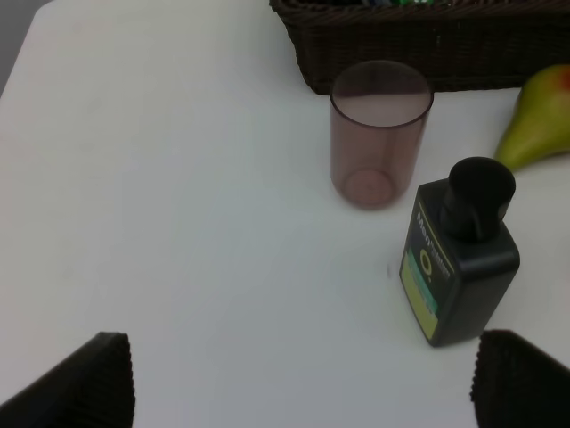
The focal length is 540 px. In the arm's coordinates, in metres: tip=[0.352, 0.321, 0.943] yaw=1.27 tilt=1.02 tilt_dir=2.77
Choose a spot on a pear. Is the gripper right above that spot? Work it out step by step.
Pear: pixel (538, 120)
Going straight down, the gripper lands: below the picture
Gap right in the picture ≈ 0.197 m
Gap up in the picture ≈ 0.238 m
Picture right, in the arm's axes = (cos(yaw), sin(yaw)) = (cos(1.27), sin(1.27)) = (0.296, 0.955)
Picture up, in the arm's axes = (-sin(yaw), cos(yaw)) = (-0.955, 0.296)
Move = gap right · picture right + gap up · picture up = 0.197 · (0.296, 0.955) + 0.238 · (-0.955, 0.296) = (-0.169, 0.259) m
Goal = tip + move = (0.352, 0.321) + (-0.169, 0.259) = (0.183, 0.580) m
Distance to move = √((-0.169)² + 0.259²) = 0.309 m
Lined up (within 0.02 m)? 0.309 ≥ 0.02, so no
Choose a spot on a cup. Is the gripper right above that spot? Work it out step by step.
Cup: pixel (381, 133)
Going straight down, the gripper lands: below the picture
Gap right in the picture ≈ 0.068 m
Gap up in the picture ≈ 0.189 m
Picture right, in the arm's axes = (cos(yaw), sin(yaw)) = (cos(1.27), sin(1.27)) = (0.296, 0.955)
Picture up, in the arm's axes = (-sin(yaw), cos(yaw)) = (-0.955, 0.296)
Move = gap right · picture right + gap up · picture up = 0.068 · (0.296, 0.955) + 0.189 · (-0.955, 0.296) = (-0.160, 0.121) m
Goal = tip + move = (0.352, 0.321) + (-0.160, 0.121) = (0.192, 0.442) m
Distance to move = √((-0.160)² + 0.121²) = 0.201 m
Lined up (within 0.02 m)? 0.201 ≥ 0.02, so no
